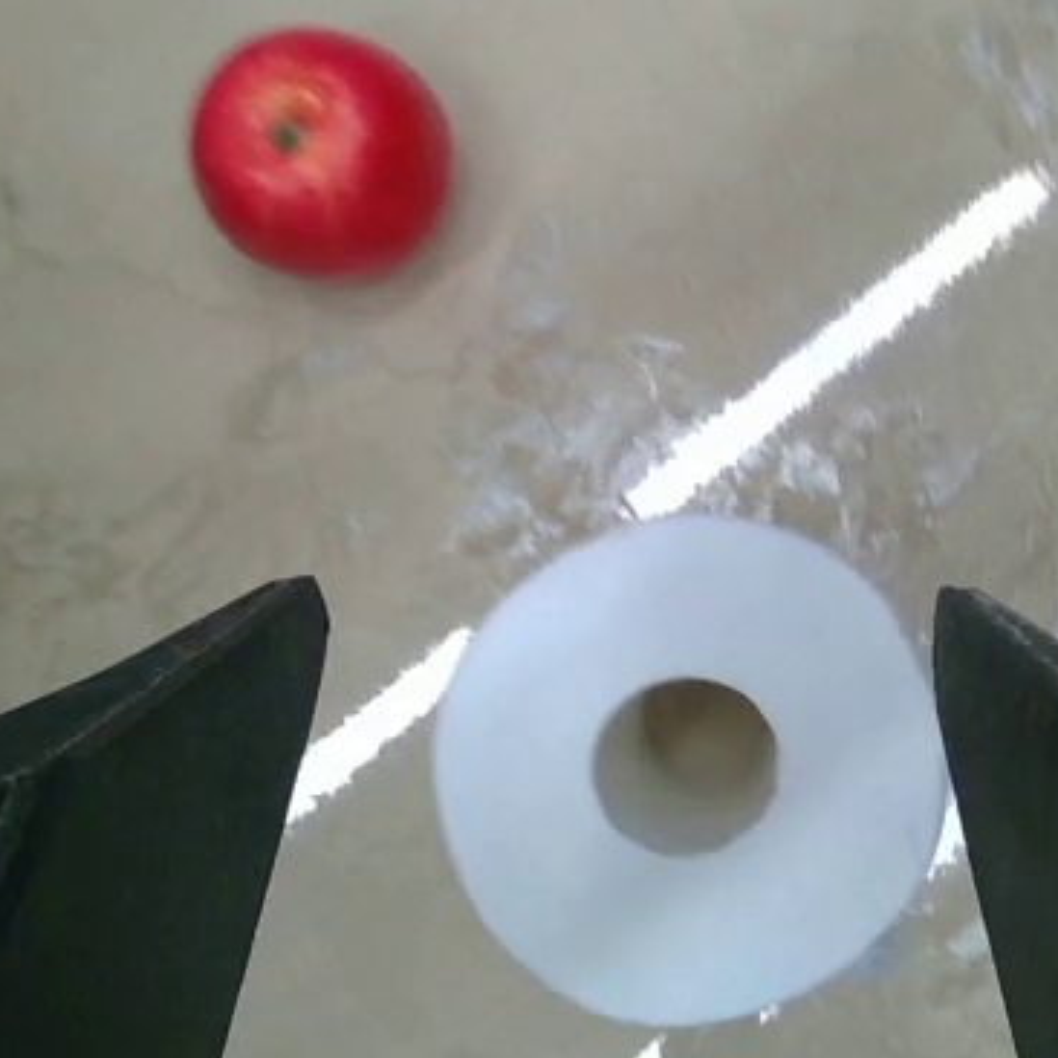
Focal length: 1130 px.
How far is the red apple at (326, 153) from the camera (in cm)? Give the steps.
Actual span ≈ 7.4 cm
Edges: (192, 153), (449, 153)
Span in pixels = 449 − 192 = 257 px
Depth = focal length × actual span / span in pixels = 1130 × 7.4 / 257 = 32.5 cm
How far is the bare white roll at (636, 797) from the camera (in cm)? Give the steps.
Actual span ≈ 10.7 cm
Edges: (463, 884), (915, 658)
Span in pixels = √((915 − 463)² + (884 − 658)²) = 505 px
Depth = focal length × actual span / span in pixels = 1130 × 10.7 / 505 = 23.9 cm
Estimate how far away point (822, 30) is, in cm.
38.6
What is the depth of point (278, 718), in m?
0.130
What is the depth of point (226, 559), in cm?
36.9
